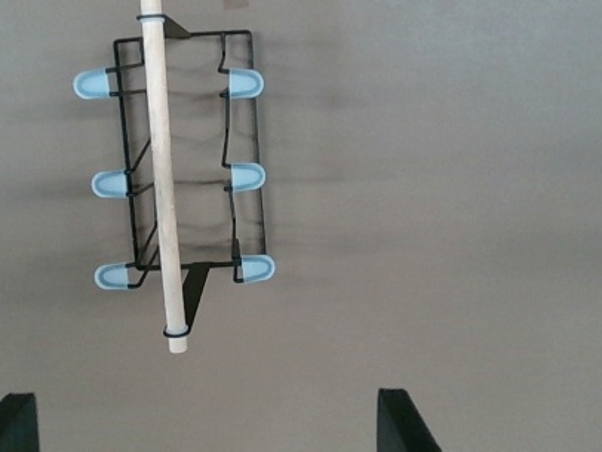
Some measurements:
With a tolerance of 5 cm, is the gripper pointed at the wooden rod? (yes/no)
No
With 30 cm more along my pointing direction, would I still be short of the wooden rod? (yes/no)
No
